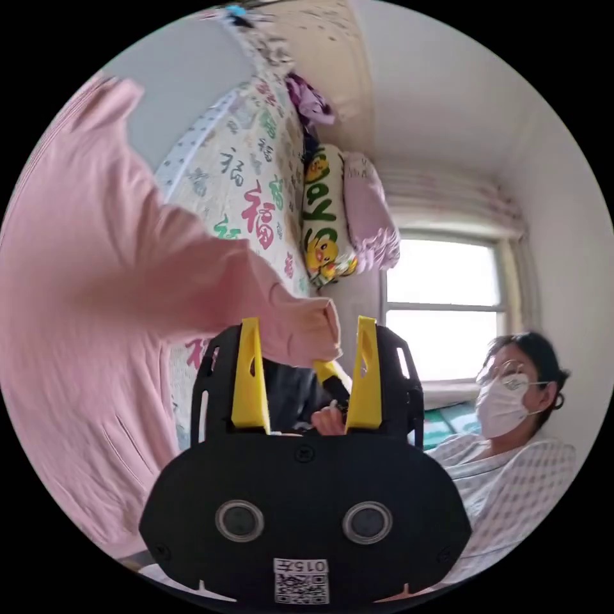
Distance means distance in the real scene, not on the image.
The spot at pixel (416, 246) and the spot at pixel (349, 300) are one hundred four centimetres apart.
The distance between the lens and the spot at pixel (349, 300) is one hundred fifty-six centimetres.
The camera sees the spot at pixel (440, 376) at a depth of one hundred fifty-one centimetres.
By my estimate, the spot at pixel (293, 197) is eighty-nine centimetres from the camera.
The distance of the spot at pixel (440, 376) from the spot at pixel (278, 245) is about one hundred ninety-three centimetres.
Comparing the spot at pixel (278, 245) and the spot at pixel (416, 246), the more distant object is the spot at pixel (416, 246).
The distance from the camera to the spot at pixel (355, 228) is ninety-three centimetres.
